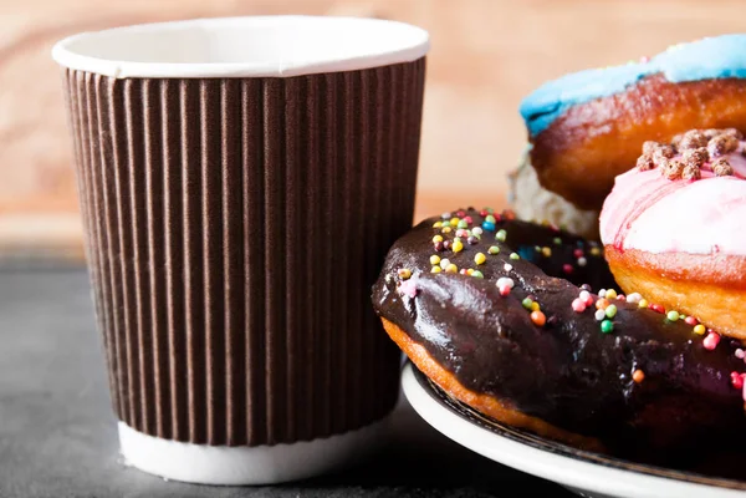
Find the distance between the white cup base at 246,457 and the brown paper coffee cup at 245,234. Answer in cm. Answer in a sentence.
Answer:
A string stretched from the white cup base at 246,457 to the brown paper coffee cup at 245,234 would measure 4.8 centimetres.
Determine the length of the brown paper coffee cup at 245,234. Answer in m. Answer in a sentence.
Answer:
Measured end to end, the brown paper coffee cup at 245,234 is approximately 0.094 metres.
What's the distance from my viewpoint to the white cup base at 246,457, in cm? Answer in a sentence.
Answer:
The distance from the camera to the white cup base at 246,457 is 33.5 centimetres.
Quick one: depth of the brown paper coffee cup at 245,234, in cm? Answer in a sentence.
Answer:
The brown paper coffee cup at 245,234 lies at roughly 32.2 centimetres from the camera.
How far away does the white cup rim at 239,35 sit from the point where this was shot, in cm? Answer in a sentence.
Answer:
In camera coordinates, the white cup rim at 239,35 has a depth of 36.3 centimetres.
